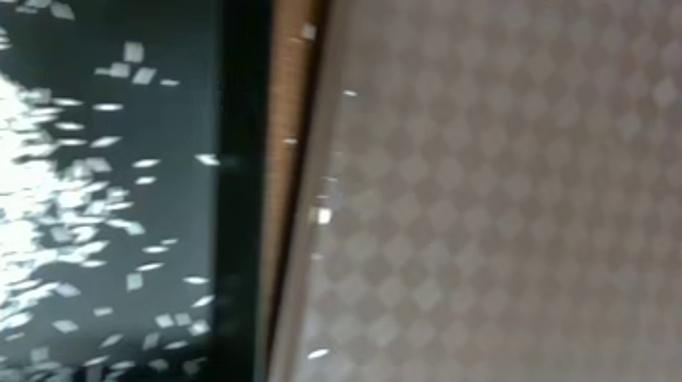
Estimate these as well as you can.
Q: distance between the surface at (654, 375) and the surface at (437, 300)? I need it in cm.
The distance is about 13.5 centimeters.
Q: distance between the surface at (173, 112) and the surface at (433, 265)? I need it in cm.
The distance is about 12.9 centimeters.
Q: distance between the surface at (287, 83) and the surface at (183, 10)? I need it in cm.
The distance is about 4.8 centimeters.
